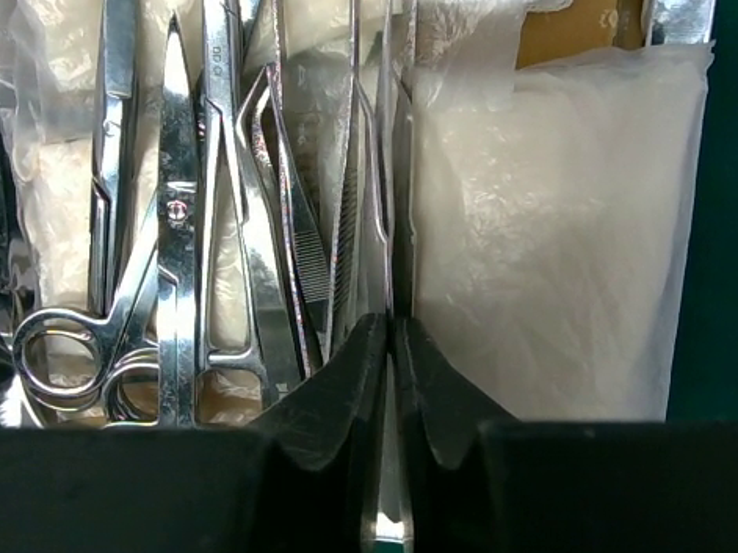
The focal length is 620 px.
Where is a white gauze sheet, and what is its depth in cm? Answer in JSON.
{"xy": [553, 201], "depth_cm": 13.3}
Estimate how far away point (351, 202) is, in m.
0.15
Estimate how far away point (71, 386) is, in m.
0.17
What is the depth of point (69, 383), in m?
0.18
